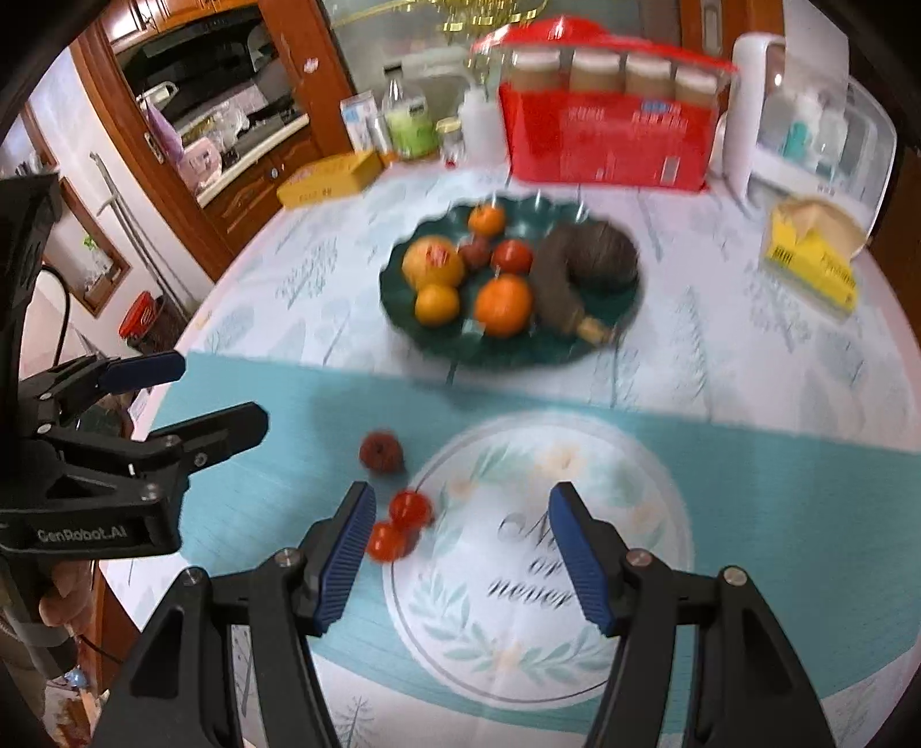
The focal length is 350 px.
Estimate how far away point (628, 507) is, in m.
0.202
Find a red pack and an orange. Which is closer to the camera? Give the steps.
Red pack: pixel (564, 136), depth ≈ 32.2 cm
Orange: pixel (503, 305), depth ≈ 25.4 cm
Compare the depths: 25.4 < 32.2
Closer to the camera: orange
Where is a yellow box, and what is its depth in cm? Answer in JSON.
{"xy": [343, 175], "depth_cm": 46.5}
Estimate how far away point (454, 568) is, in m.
0.206
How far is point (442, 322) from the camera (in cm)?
28.7
